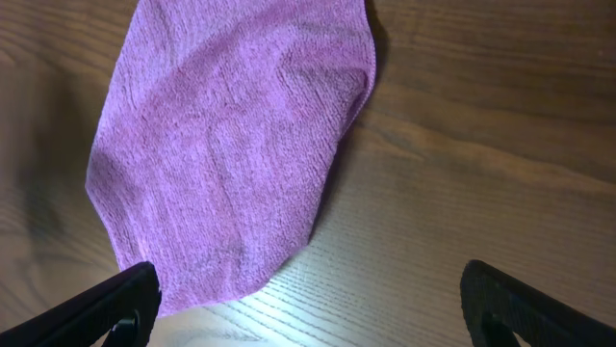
[INFO] farther from viewpoint point 97,100 vs point 290,311: Point 97,100.
[INFO] sensor-to-point 175,113 distance: 28.1 centimetres.
[INFO] straight-line distance point 393,21 to point 106,274: 35.3 centimetres.
[INFO] range point 97,100 to point 175,113: 10.6 centimetres.
